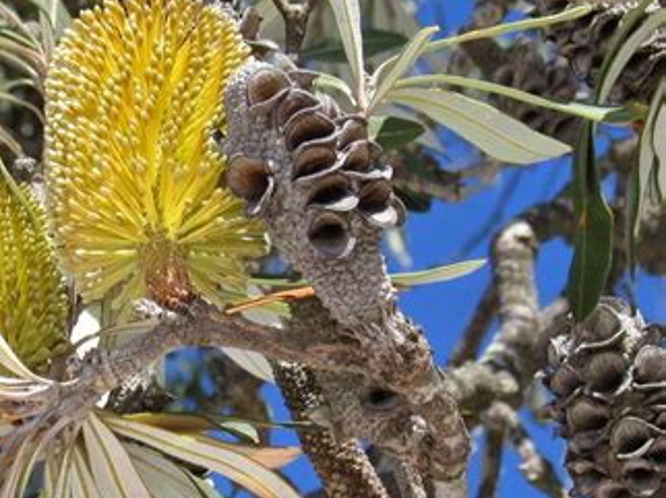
| lens-to-narrow green leaf near 528,98 distance | 924 millimeters |
